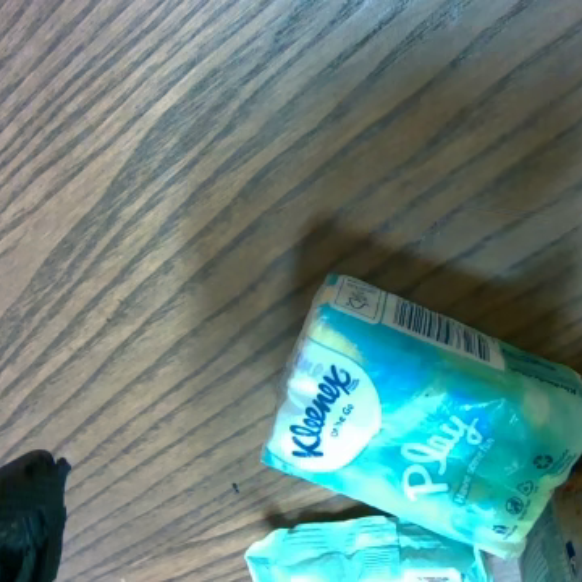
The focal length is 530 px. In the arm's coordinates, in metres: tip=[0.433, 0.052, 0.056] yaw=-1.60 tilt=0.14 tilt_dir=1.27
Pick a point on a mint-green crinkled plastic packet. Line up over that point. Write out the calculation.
Mint-green crinkled plastic packet: pixel (434, 422)
Where the gripper would land: (357, 380)
Gap right in the picture ≈ 0.019 m
Gap up in the picture ≈ -0.010 m
Picture right, in the arm's axes = (cos(yaw), sin(yaw)) = (cos(-1.60), sin(-1.60)) = (-0.029, -1.000)
Picture up, in the arm's axes = (-sin(yaw), cos(yaw)) = (1.000, -0.029)
Move = gap right · picture right + gap up · picture up = 0.019 · (-0.029, -1.000) + (-0.010) · (1.000, -0.029) = (-0.011, -0.019) m
Target = tip + move = (0.433, 0.052) + (-0.011, -0.019) = (0.422, 0.033) m
Distance to move = √((-0.011)² + (-0.019)²) = 0.022 m
Lined up to begin with (within 0.02 m)? 0.022 ≥ 0.02, so no
